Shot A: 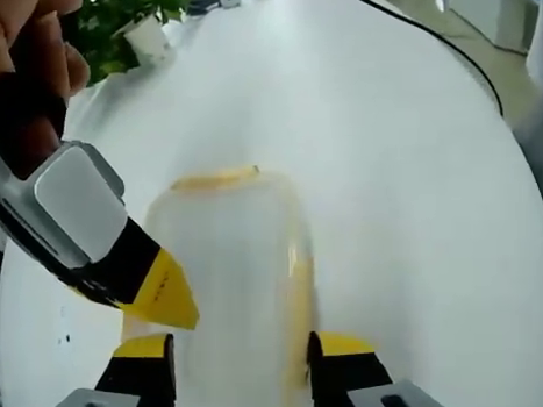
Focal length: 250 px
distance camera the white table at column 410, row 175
It's 19 cm away.

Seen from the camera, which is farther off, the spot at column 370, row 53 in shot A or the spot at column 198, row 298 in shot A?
The spot at column 370, row 53 in shot A is further away.

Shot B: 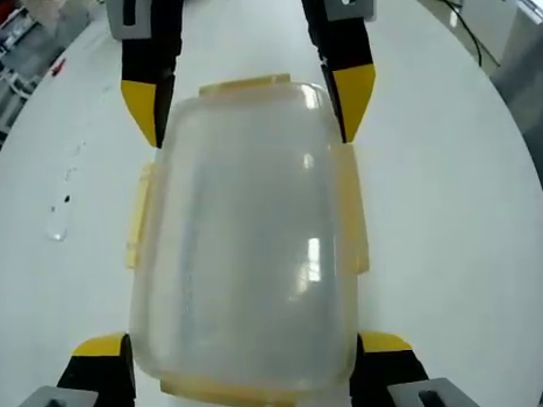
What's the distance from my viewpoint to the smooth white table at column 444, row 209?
Around 17 cm.

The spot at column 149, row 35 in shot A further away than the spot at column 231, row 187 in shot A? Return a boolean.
true

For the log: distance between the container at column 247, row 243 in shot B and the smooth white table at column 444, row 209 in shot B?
I get 16 cm.

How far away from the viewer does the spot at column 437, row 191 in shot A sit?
It's roughly 18 cm from the lens.

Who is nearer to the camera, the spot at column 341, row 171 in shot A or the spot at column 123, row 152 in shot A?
The spot at column 341, row 171 in shot A is closer.

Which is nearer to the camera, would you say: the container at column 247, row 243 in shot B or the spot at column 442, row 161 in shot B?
the container at column 247, row 243 in shot B

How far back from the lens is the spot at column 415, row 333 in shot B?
Depth: 14 cm.

